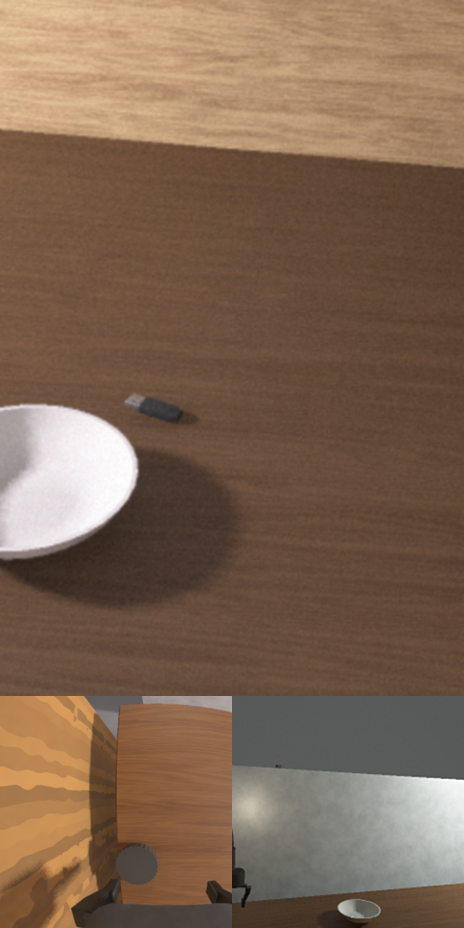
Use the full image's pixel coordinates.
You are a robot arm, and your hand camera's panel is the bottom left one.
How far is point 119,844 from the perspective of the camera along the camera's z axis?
0.231 m

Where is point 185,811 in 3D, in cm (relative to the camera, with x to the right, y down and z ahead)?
(9.3, -0.2, 20.4)

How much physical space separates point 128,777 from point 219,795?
0.129 meters

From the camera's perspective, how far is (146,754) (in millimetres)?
212

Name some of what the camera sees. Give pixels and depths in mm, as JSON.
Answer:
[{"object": "cap", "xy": [137, 863], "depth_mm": 208}]

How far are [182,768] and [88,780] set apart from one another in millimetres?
143

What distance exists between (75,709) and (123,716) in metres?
0.073

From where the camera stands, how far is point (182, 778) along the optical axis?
202 millimetres

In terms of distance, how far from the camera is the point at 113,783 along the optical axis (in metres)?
0.399

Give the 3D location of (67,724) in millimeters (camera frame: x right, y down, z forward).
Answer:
(-65, -107, 176)

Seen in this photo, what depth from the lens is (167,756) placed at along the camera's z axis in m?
0.205

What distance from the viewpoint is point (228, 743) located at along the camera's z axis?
179 millimetres

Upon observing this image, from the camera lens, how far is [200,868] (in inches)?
7.99

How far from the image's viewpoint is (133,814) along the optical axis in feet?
0.730
